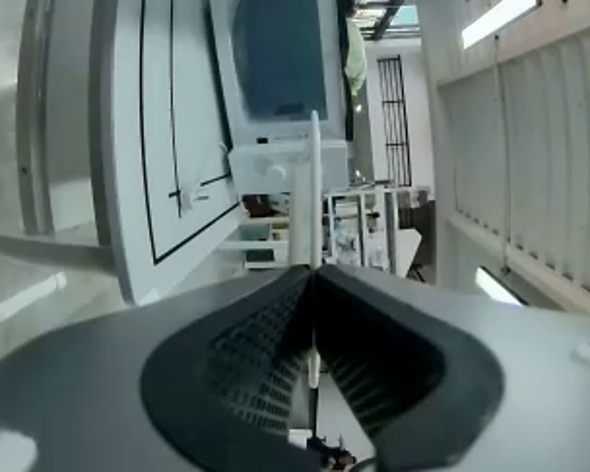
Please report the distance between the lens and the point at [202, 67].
Roughly 44.3 cm from the viewpoint.
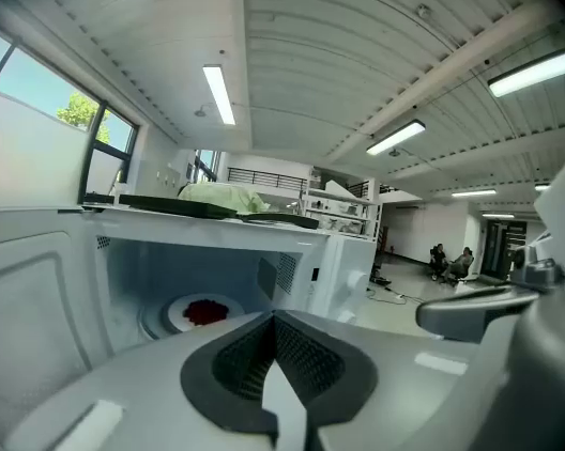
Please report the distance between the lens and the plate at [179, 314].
Roughly 24.6 cm from the viewpoint.
